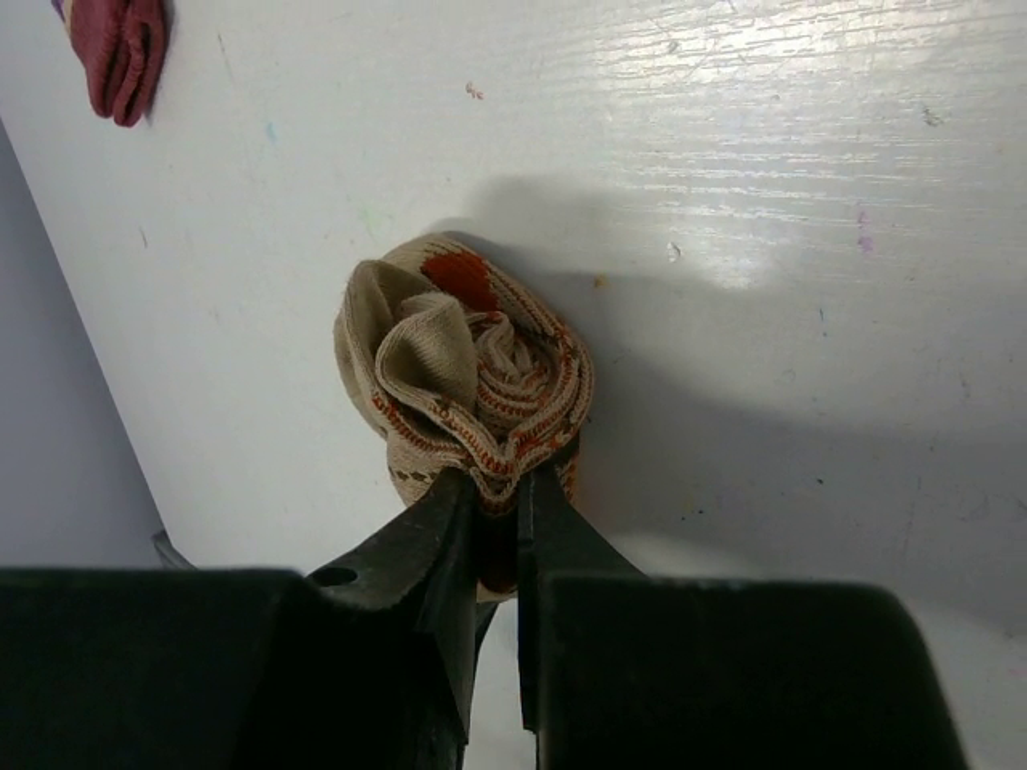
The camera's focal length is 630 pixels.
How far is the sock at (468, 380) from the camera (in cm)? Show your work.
Real span: about 5.1 cm
Opposite edges: (370, 422), (574, 336)
Span in the image = sqrt((574 - 370)^2 + (422 - 336)^2) = 221 px
Distance from the camera = focal length * real span / span in the image = 630 * 5.1 / 221 = 14.5 cm
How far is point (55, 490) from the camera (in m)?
0.566
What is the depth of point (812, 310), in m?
0.118
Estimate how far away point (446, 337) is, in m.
0.129
